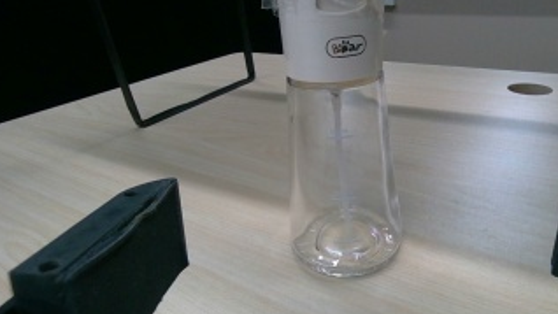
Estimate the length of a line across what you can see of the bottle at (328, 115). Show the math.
True size ≈ 4.5 cm
Edge pixels: (291, 118), (387, 111)
Size in the image = √((387 − 291)² + (118 − 111)²) = 96 px
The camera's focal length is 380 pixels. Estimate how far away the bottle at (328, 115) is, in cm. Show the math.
Depth = focal length × true size ÷ size in the image = 380 × 4.5 ÷ 96 = 17.8 cm
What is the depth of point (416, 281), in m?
0.200
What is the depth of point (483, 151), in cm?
32.6
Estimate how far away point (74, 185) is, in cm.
31.5
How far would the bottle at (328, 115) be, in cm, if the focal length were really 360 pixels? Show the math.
Depth = focal length × true size ÷ size in the image = 360 × 4.5 ÷ 96 = 16.9 cm
